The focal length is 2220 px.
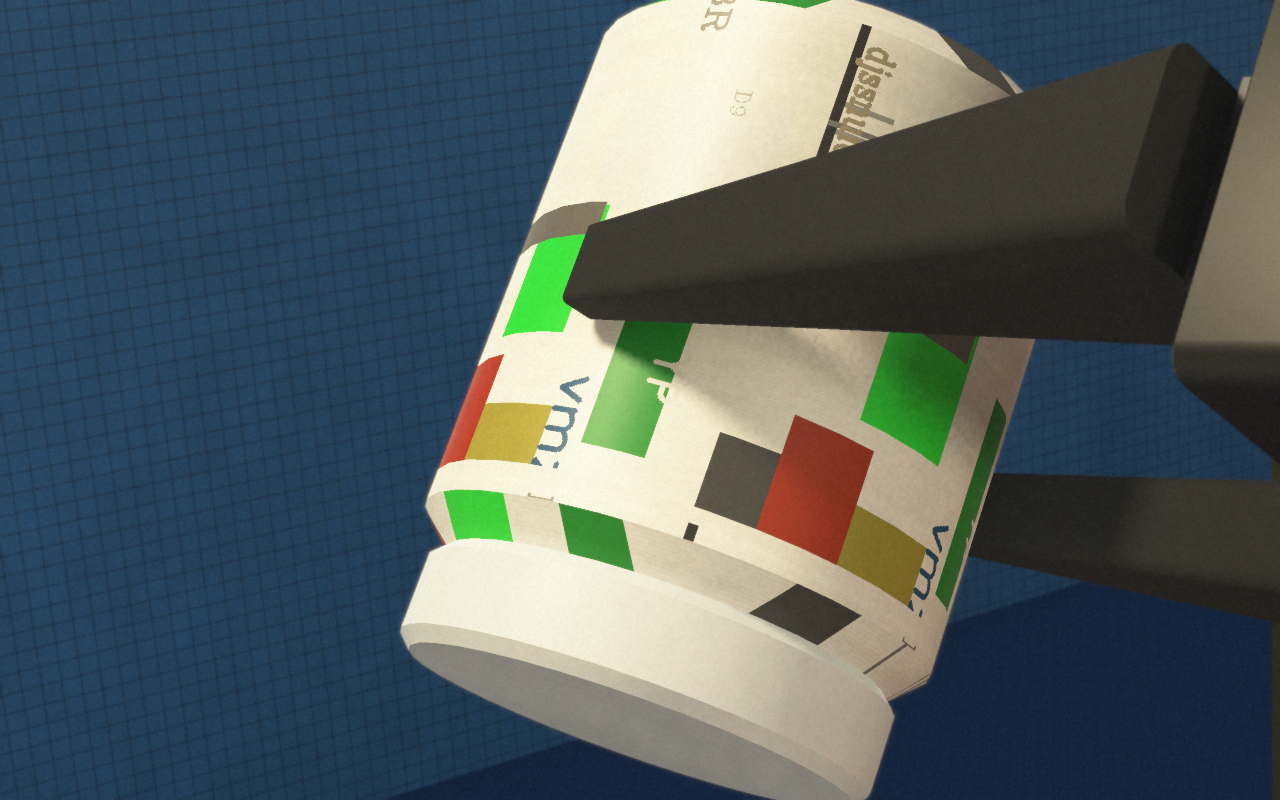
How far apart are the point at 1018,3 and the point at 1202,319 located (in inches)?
111.49

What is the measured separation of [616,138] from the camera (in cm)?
30.5

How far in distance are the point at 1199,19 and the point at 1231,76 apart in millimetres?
107

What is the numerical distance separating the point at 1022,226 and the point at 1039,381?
2.911 m

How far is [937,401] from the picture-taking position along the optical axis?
294mm

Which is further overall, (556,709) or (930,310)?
(556,709)

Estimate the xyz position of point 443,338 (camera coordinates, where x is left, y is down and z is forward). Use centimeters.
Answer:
(22.8, -7.1, 256.8)

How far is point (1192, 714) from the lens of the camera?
2.697 metres

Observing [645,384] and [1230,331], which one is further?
[645,384]

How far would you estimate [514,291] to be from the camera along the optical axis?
0.311m

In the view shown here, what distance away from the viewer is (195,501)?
8.003 feet

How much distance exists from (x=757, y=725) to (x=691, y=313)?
0.053 metres

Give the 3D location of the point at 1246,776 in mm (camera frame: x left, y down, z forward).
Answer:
(-689, 427, 2516)

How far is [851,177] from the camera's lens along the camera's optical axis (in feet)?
0.781

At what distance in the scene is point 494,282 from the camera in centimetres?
259.0

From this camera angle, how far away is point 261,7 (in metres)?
2.382

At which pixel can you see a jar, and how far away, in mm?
(714, 462), 281 mm

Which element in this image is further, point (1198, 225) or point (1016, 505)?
point (1016, 505)
